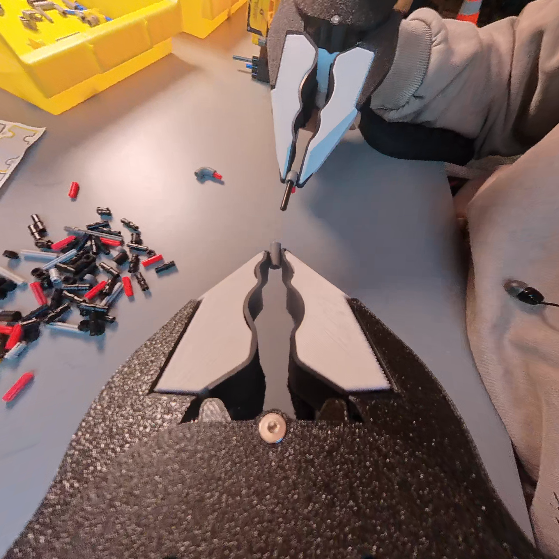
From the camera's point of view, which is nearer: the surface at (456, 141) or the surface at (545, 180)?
Closer: the surface at (545, 180)
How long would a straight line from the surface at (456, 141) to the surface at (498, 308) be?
Around 25.1 centimetres.
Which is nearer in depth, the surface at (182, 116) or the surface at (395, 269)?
The surface at (395, 269) is nearer the lens.
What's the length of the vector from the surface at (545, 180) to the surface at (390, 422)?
approx 23.8 centimetres
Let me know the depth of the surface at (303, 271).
Estimated at 11.5 centimetres.
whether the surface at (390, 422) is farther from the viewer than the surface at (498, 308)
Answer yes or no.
no
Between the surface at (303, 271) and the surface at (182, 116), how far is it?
Around 27.2 centimetres.
